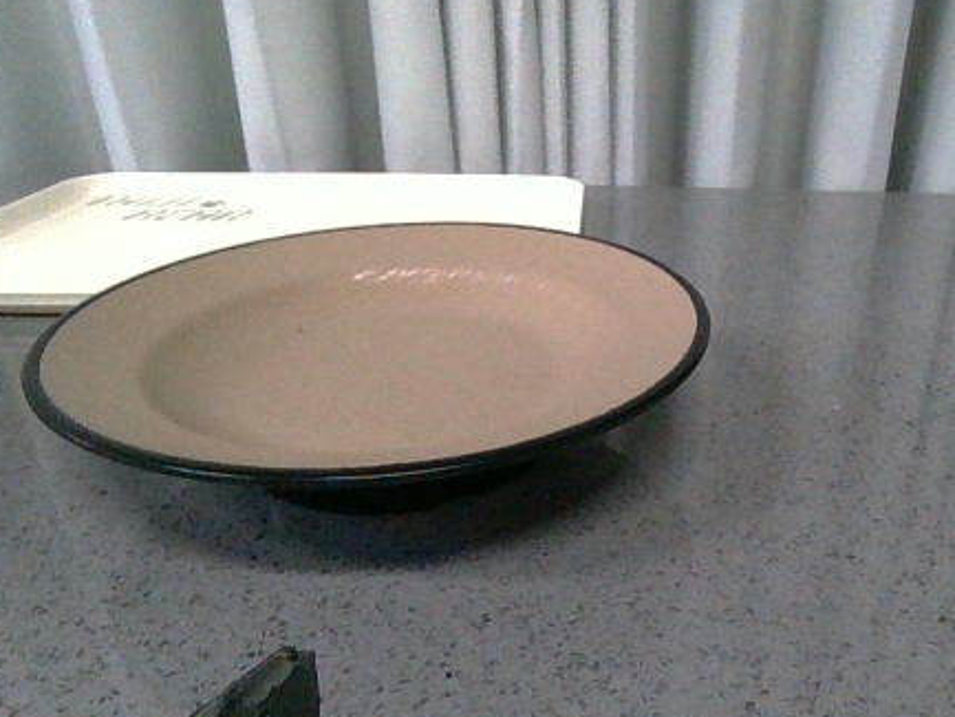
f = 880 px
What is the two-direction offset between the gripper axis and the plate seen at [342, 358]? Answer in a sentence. Move 105 millimeters left and 64 millimeters down.
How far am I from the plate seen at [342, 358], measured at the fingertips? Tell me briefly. 279 millimeters away.
